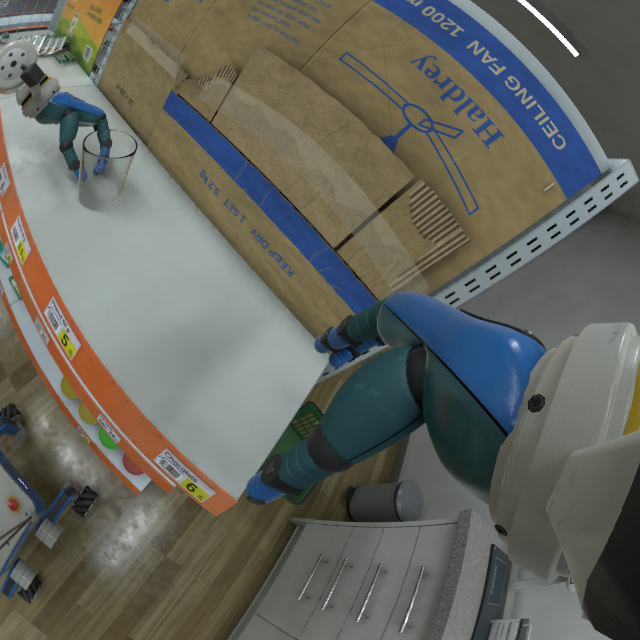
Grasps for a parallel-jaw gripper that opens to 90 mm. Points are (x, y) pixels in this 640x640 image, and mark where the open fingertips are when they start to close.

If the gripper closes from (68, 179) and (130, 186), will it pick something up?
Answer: No

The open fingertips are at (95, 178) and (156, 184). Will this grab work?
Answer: No

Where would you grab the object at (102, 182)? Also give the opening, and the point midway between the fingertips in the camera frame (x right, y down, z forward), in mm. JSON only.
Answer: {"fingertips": [[72, 168], [132, 176]], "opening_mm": 88, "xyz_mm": [-277, -188, 237]}

